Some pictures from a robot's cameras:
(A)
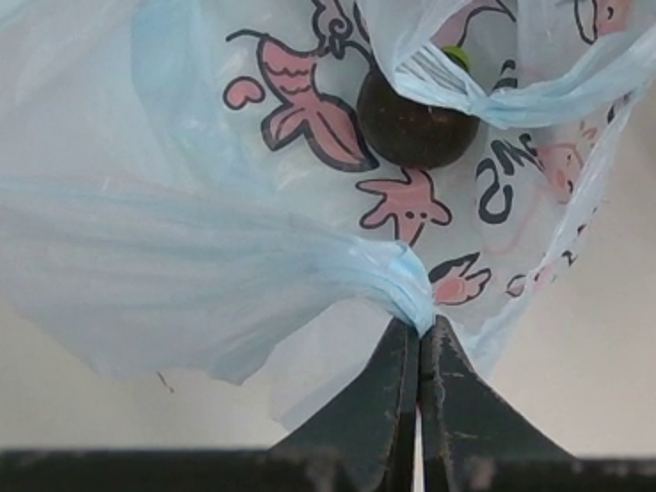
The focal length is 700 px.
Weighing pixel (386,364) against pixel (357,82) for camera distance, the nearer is pixel (386,364).
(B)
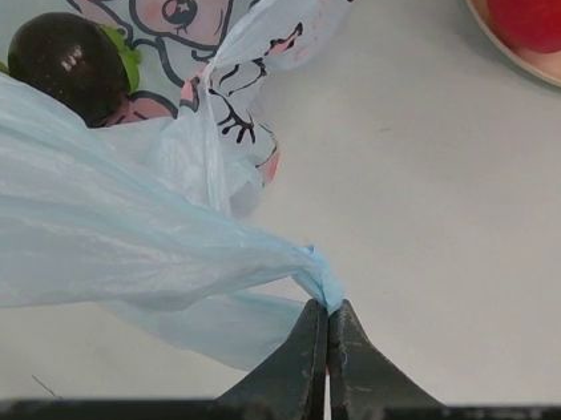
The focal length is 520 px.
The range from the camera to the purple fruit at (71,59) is 12 inches.
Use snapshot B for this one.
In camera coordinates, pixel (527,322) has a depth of 12 inches.
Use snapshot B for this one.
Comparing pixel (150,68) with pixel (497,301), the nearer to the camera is pixel (497,301).
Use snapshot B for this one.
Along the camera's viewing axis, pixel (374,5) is 14 inches out.
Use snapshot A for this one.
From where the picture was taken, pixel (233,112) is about 16 inches away.
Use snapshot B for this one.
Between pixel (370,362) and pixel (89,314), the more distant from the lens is pixel (89,314).
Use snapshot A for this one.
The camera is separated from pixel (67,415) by 15 inches.
